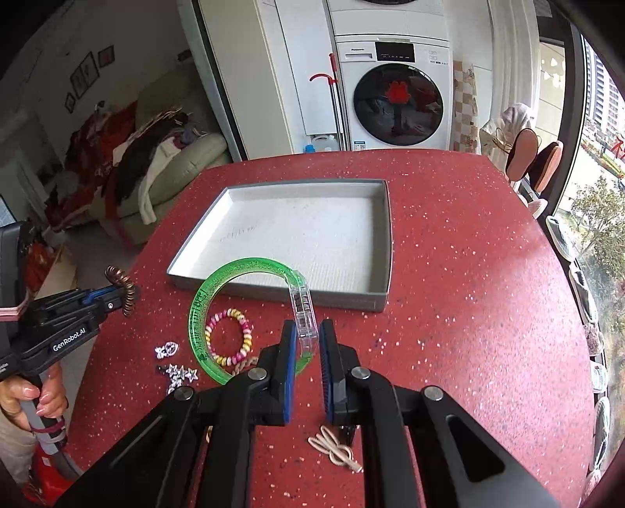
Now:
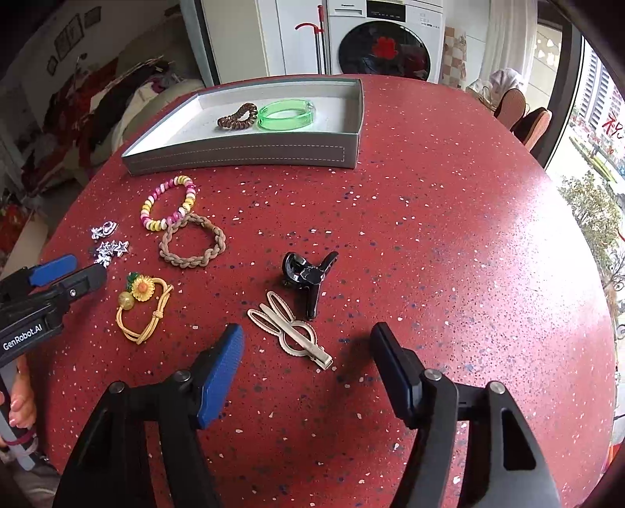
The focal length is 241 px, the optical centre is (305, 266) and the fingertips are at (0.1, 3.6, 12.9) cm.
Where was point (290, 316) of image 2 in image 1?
[336, 442]
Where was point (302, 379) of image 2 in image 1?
[343, 477]
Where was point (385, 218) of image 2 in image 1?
[404, 364]
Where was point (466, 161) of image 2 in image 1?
[480, 278]
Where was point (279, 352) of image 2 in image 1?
[329, 463]
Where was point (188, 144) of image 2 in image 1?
[234, 284]
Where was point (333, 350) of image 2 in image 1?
[361, 460]
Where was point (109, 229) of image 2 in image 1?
[172, 350]
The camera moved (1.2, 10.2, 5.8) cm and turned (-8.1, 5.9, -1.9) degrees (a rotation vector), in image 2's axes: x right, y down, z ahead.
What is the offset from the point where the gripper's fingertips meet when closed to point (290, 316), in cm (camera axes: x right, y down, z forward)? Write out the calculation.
In image 1: (336, 442)
Lens distortion: too large to triangulate
Depth ≈ 13.4 cm
Right of the camera = (x - centre x) * depth / focal length = (290 - 305) * 13.4 / 241 = -0.8 cm
Down from the camera = (y - centre y) * depth / focal length = (316 - 266) * 13.4 / 241 = 2.8 cm
Offset = (right, down, depth) - fingertips = (-0.8, 2.8, 13.4) - (0.1, 3.6, 12.9) = (-0.9, -0.8, 0.5) cm
Would closing now pinch that exact spot? maybe
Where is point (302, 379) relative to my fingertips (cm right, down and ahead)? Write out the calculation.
In image 1: (343, 477)
Lens distortion: too large to triangulate
Depth ≈ 11.6 cm
Right of the camera ≈ -0.2 cm
Down from the camera ≈ 5.9 cm
Offset = (right, down, depth) - fingertips = (-0.2, 5.9, 11.6) - (0.1, 3.6, 12.9) = (-0.3, 2.3, -1.3) cm
Would closing now pinch that exact spot? maybe
